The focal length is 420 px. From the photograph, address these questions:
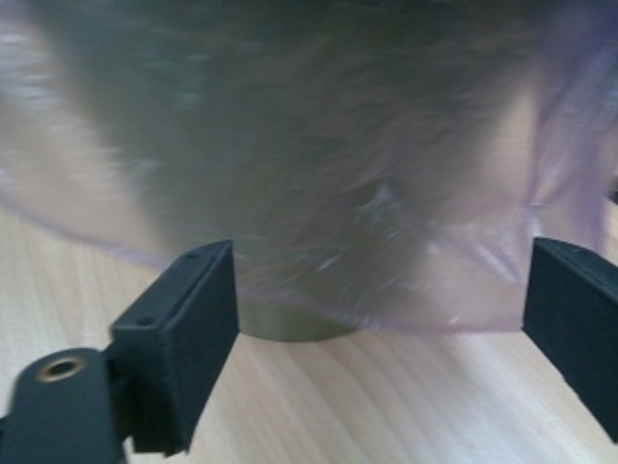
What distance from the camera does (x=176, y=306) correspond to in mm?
74

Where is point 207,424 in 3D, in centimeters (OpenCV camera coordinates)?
(-4.7, 9.0, 20.1)

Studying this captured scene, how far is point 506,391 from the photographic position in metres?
0.213

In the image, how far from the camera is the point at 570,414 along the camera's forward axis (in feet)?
0.671

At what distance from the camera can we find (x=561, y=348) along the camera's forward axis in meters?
0.084

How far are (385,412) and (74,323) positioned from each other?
16.9 centimetres

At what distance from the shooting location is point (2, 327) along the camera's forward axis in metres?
0.230

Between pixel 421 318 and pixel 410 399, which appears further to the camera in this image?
pixel 421 318

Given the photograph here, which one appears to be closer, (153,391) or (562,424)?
(153,391)

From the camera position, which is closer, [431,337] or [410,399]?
[410,399]

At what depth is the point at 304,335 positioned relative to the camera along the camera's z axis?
0.747ft

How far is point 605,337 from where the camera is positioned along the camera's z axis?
2.77 inches

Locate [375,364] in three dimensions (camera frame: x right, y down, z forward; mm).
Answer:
(36, 70, 221)

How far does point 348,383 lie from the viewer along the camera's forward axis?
21.4cm

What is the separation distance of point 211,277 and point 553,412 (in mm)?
205

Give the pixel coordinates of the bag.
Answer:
(342, 194)

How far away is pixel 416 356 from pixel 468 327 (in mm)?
36
